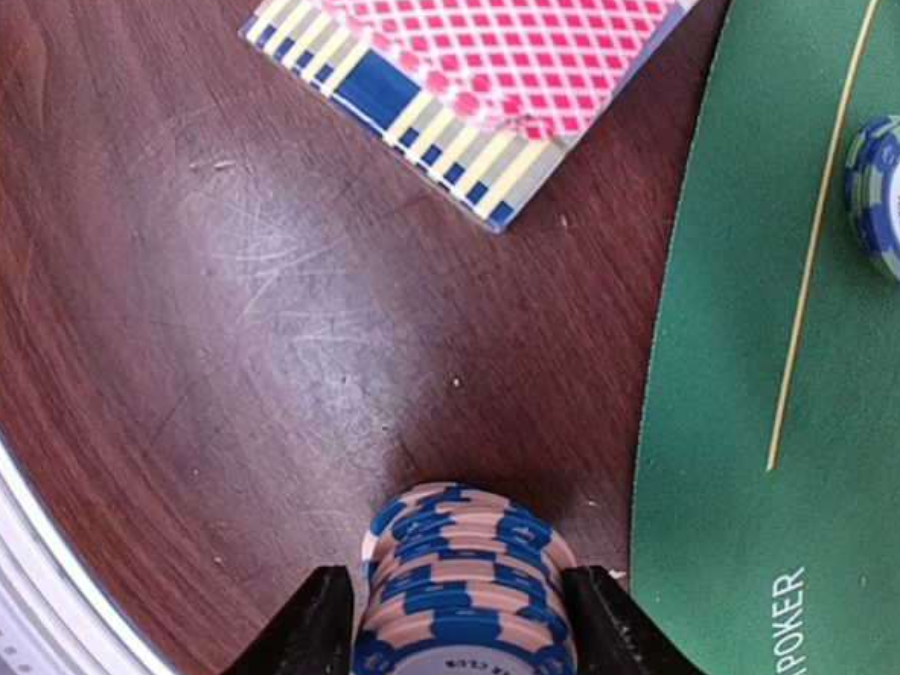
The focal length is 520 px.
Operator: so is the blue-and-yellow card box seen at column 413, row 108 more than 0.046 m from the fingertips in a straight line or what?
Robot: Yes.
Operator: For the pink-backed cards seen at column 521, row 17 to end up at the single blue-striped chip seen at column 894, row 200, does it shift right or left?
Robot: Right.
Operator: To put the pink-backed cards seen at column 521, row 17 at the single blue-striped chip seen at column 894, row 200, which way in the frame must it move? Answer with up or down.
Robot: Down.
